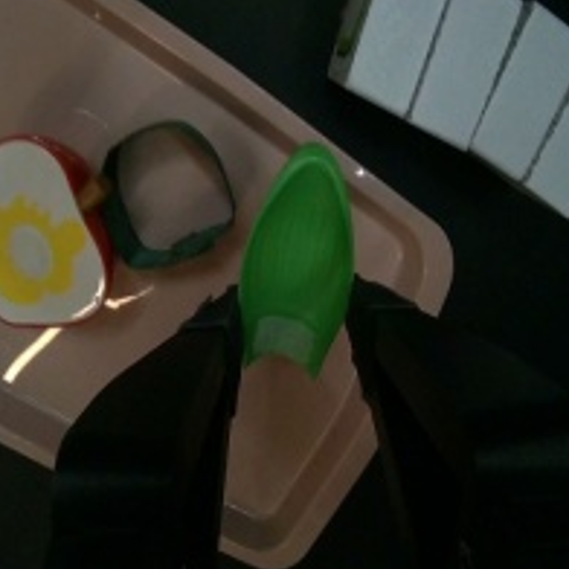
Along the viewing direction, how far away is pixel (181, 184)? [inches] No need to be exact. about 7 inches
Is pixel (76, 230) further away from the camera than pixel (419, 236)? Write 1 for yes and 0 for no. 0
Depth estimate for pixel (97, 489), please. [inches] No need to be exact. about 3 inches
